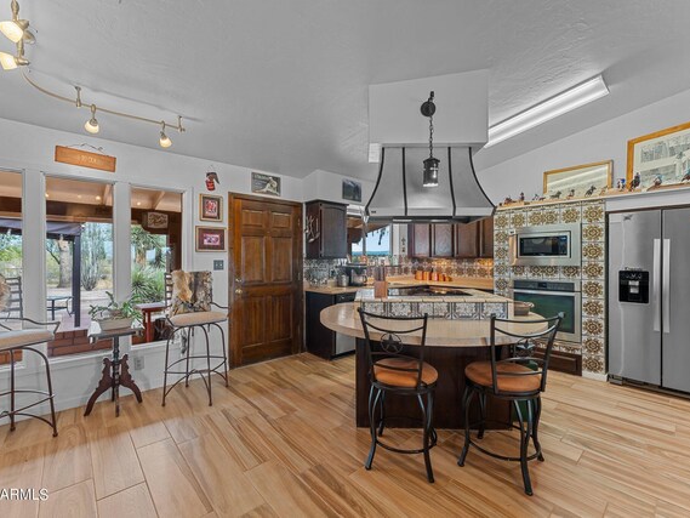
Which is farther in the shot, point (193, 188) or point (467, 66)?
point (193, 188)

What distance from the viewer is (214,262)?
3543 millimetres

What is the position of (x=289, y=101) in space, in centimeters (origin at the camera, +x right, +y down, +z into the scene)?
(-46, -130, 251)

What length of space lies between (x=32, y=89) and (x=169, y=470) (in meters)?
2.73

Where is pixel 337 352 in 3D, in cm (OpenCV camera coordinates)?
(-9, 121, 395)

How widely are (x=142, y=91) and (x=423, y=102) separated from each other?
2138 mm

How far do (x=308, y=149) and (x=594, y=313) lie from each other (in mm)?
3619

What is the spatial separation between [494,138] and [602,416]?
303 centimetres

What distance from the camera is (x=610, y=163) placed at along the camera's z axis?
3.43 metres

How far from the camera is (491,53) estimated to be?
215 cm

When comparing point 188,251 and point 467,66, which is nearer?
point 467,66

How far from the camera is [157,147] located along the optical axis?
311 cm

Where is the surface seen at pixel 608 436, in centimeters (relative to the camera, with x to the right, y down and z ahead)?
(196, 132, 223)

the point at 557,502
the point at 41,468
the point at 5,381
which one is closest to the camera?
the point at 557,502

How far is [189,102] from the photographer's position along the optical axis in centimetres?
242

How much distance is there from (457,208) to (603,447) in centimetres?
199

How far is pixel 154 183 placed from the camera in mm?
3165

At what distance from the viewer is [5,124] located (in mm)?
2477

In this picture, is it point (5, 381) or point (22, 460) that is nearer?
point (22, 460)

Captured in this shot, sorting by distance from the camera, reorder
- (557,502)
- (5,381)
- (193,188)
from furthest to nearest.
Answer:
1. (193,188)
2. (5,381)
3. (557,502)

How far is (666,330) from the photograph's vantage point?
2.83m

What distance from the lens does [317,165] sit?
12.9 feet

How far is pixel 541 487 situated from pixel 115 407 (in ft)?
10.7
